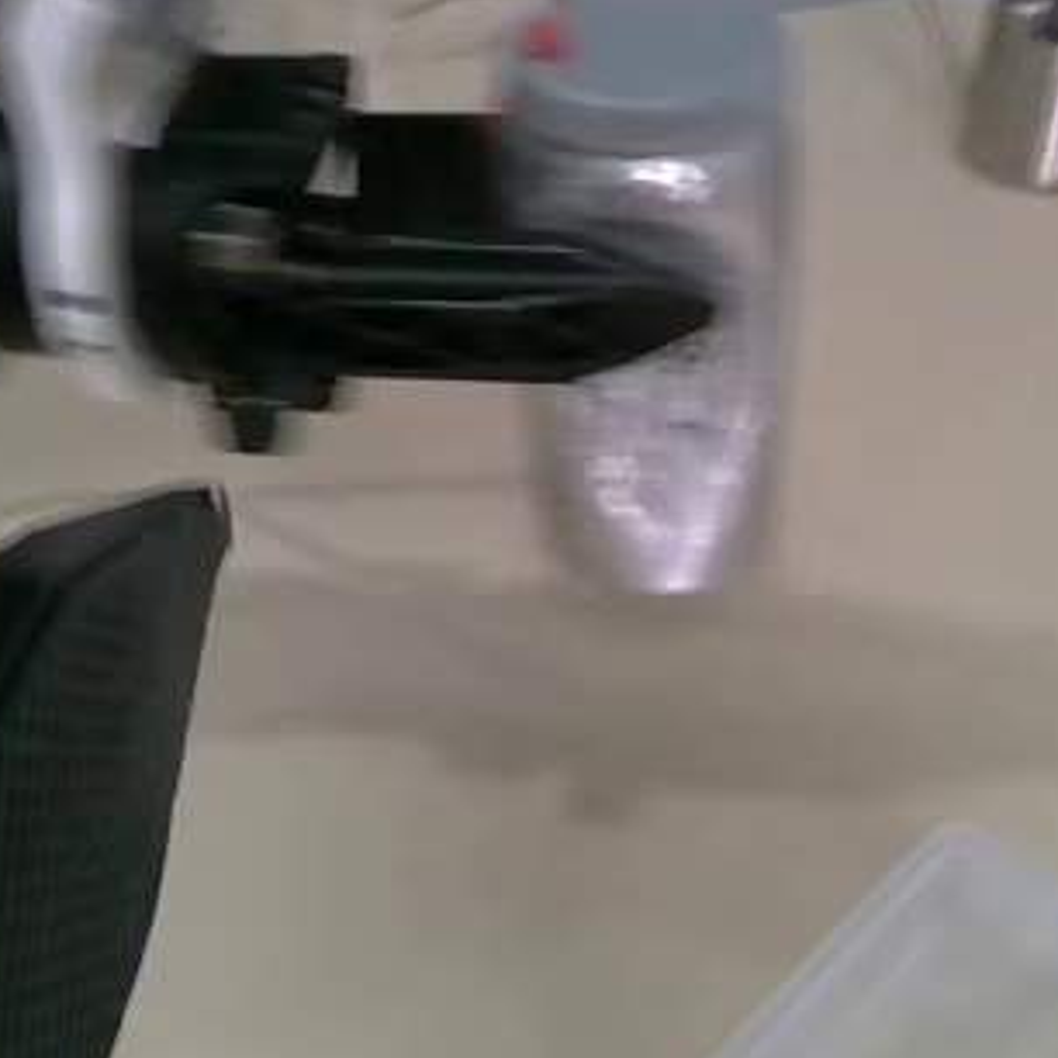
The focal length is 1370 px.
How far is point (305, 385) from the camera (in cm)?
23.6
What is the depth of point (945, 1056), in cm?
25.7
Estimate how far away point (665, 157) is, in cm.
22.9
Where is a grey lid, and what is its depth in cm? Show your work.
Position in the image: (707, 91)
Endpoints: (516, 76), (783, 76)
Apparent size = 783 − 516 = 267 px
Real size ≈ 4.6 cm
Distance = focal length × real size ÷ apparent size = 1370 × 4.6 ÷ 267 = 23.6 cm
